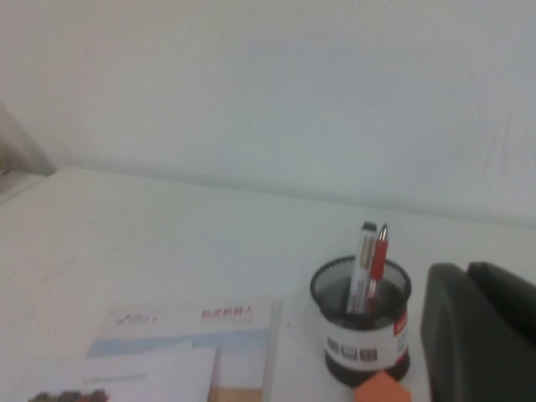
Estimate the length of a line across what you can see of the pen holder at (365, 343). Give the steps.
Real size ~ 7.6 cm
Edges: (322, 325), (406, 312)
Size in pixels = sqrt((406 - 322)**2 + (325 - 312)**2) = 85 px
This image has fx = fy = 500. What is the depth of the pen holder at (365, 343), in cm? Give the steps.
Depth = focal length * real size / size in pixels = 500 * 7.6 / 85 = 44.7 cm
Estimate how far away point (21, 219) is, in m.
0.994
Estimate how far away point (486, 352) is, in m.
0.077
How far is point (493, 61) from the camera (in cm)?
60.0
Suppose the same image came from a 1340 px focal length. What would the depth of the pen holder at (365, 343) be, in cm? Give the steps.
Depth = focal length * real size / size in pixels = 1340 * 7.6 / 85 = 119.8 cm
